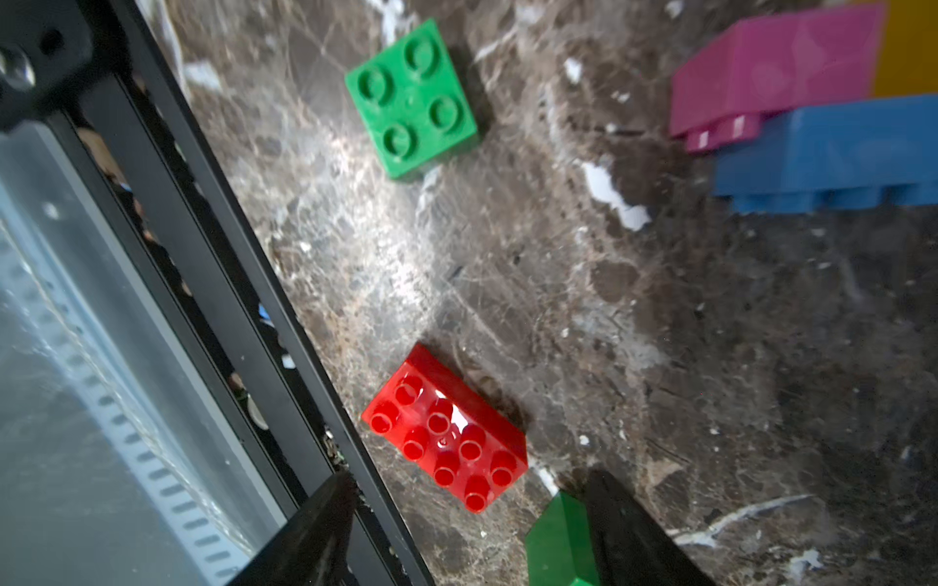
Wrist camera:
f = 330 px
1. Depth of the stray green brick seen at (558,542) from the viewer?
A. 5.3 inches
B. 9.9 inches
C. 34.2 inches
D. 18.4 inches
A
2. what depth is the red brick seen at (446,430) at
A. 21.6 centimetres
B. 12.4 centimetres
B
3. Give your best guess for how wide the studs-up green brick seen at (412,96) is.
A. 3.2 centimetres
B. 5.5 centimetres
A
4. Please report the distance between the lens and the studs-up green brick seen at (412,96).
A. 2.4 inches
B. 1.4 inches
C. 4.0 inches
C
